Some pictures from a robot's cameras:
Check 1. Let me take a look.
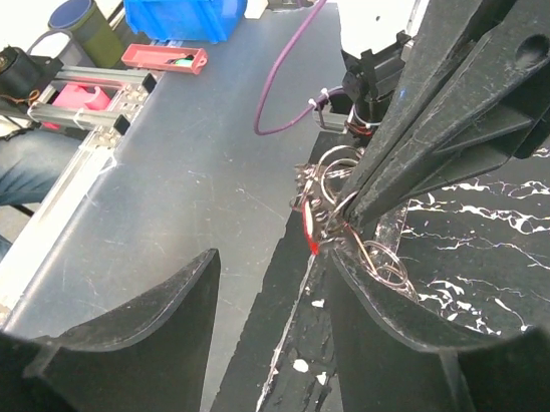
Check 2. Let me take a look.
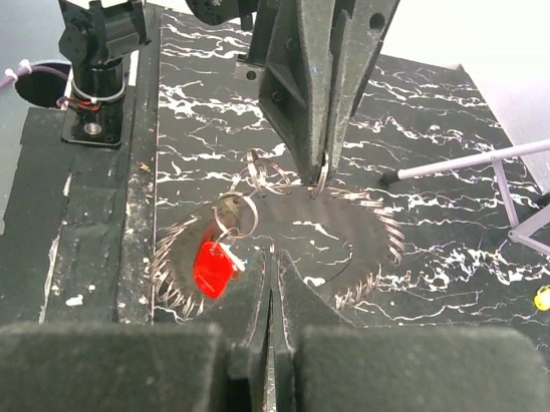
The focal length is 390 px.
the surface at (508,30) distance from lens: 0.84 m.
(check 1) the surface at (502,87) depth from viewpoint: 0.12 m.
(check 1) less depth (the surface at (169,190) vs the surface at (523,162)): The surface at (523,162).
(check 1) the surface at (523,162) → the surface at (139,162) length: 0.60 m.
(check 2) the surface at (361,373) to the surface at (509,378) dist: 0.01 m.
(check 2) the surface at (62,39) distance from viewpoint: 0.45 m.
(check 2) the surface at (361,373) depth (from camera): 0.03 m.
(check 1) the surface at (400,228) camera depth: 0.51 m.
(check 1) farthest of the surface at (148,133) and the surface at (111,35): The surface at (111,35).
